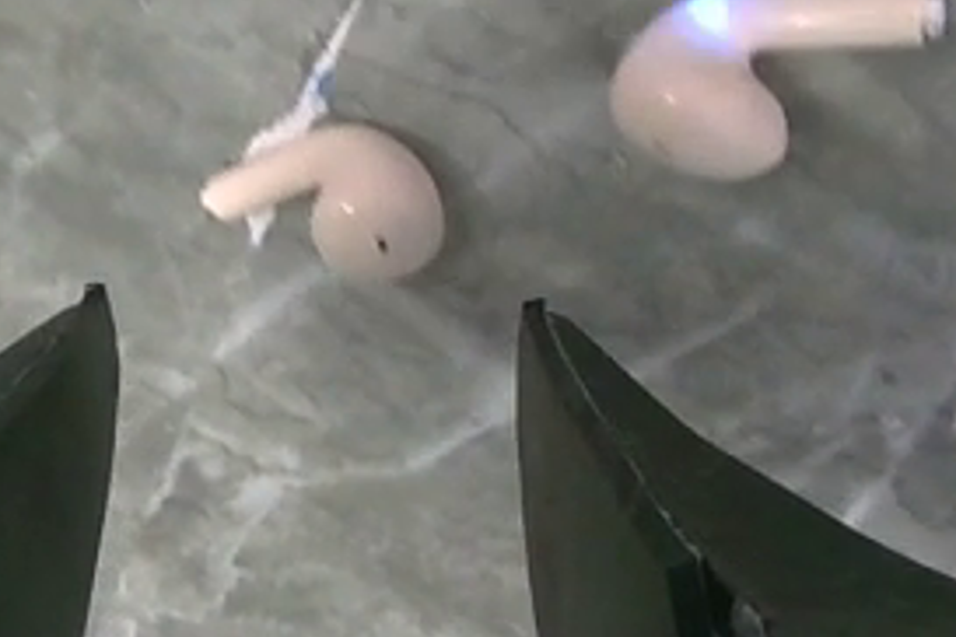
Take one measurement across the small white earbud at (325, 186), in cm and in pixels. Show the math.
Physical size ≈ 2.5 cm
Edges: (256, 156), (442, 238)
Size in the image = √((442 − 256)² + (238 − 156)²) = 203 px
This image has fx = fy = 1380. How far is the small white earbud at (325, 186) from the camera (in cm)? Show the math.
Distance from the camera = focal length × physical size / size in the image = 1380 × 2.5 / 203 = 17.0 cm
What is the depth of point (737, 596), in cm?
7.2
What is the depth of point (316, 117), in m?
0.164
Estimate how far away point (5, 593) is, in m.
0.103
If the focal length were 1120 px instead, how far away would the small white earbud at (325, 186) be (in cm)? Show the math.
Distance from the camera = focal length × physical size / size in the image = 1120 × 2.5 / 203 = 13.8 cm
